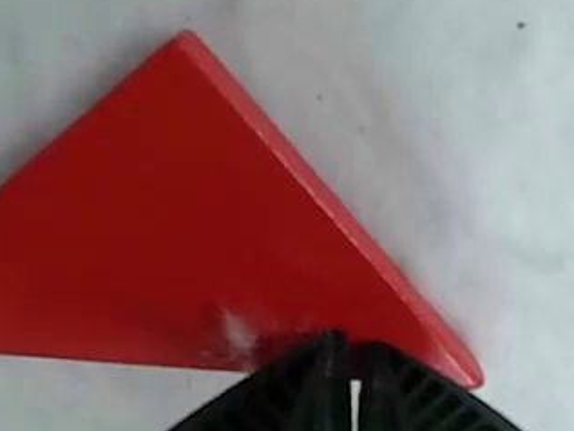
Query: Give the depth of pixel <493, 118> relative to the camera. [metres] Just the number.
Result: 0.117
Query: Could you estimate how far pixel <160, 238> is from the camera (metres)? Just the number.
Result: 0.115
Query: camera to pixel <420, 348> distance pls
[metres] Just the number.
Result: 0.122
